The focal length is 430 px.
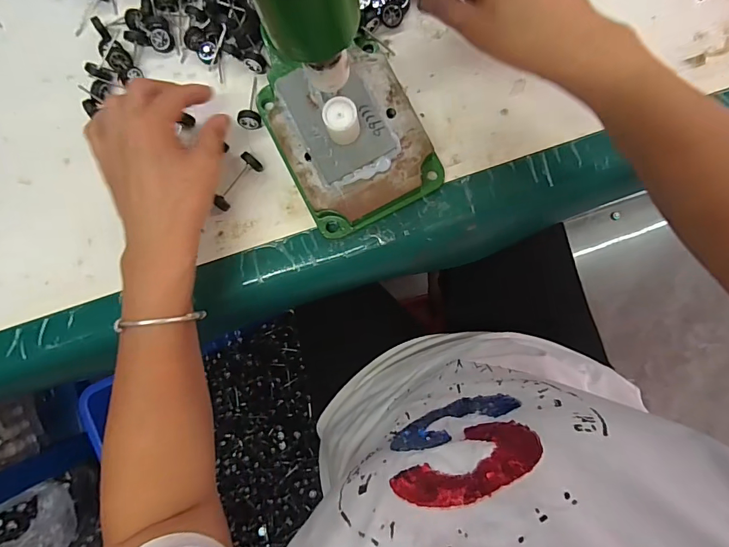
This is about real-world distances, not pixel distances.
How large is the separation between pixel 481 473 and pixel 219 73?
385 millimetres

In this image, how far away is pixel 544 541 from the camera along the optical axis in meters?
0.20

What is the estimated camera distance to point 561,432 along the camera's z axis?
0.861 ft

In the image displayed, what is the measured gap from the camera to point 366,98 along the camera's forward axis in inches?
13.52

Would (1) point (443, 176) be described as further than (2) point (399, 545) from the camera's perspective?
Yes

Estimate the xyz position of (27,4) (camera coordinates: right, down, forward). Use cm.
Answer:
(-31.8, -25.4, 40.6)

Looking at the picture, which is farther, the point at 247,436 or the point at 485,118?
the point at 247,436

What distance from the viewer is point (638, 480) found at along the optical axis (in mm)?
220

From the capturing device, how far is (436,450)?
0.929 ft

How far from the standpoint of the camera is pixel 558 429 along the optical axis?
266mm

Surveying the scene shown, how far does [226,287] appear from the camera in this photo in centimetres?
38.6

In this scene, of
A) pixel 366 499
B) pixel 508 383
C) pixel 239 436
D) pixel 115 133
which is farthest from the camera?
pixel 239 436

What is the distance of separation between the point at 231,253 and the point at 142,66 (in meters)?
0.19

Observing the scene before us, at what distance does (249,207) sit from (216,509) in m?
0.25

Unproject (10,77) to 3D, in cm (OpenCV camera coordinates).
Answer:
(-33.5, -18.5, 40.7)

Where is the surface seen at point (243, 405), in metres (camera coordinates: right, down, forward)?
(-0.262, 0.286, 0.934)

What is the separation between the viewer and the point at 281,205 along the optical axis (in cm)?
38.3

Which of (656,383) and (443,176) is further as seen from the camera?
(656,383)

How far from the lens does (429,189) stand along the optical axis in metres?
0.37

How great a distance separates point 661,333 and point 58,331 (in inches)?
51.65

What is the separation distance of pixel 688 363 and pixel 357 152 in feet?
3.73

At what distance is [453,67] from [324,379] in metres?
0.44

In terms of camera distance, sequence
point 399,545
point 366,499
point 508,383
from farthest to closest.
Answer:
point 508,383 > point 366,499 > point 399,545
